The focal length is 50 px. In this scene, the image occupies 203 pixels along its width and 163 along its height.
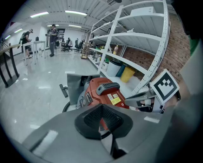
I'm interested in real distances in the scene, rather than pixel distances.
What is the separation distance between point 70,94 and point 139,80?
1318 millimetres

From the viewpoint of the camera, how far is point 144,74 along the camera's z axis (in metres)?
0.843

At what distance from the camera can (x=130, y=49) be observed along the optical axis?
3.446 ft

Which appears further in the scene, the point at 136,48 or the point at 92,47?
the point at 92,47

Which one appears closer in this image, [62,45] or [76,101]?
[76,101]

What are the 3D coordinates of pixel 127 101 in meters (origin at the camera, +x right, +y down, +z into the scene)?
(0.107, 0.081, 0.164)

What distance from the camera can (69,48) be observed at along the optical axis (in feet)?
12.031

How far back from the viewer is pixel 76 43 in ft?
12.529

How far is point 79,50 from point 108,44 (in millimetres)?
4209

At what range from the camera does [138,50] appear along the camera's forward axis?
2.868ft

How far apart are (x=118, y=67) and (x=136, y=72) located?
579 mm

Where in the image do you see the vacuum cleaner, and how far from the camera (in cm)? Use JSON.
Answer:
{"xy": [106, 92], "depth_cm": 21.3}

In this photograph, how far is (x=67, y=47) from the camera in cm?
311.9

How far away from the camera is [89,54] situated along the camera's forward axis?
7.613ft

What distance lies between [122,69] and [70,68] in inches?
52.30

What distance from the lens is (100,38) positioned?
49.58 inches

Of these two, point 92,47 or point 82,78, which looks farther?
point 92,47

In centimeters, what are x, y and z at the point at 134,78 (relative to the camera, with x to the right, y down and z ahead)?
(84.2, -4.9, 103.1)
